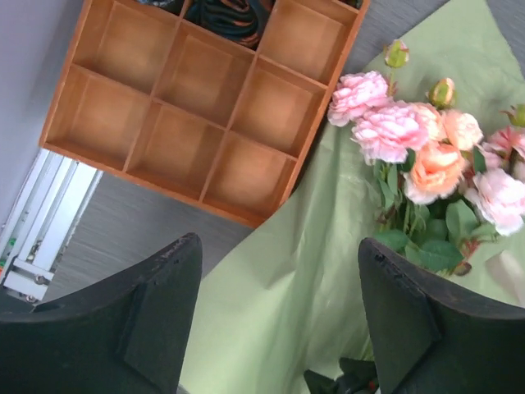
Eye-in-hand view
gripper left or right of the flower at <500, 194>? Left.
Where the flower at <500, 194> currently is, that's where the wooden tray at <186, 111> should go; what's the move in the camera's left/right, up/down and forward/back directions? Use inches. Right by 13.2 in, then down by 3.8 in, then back by 1.7 in.
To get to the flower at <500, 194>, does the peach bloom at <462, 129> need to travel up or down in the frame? Down.
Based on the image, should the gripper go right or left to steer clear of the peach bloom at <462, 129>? Left.
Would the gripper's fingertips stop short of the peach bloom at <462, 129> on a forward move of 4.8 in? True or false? True.
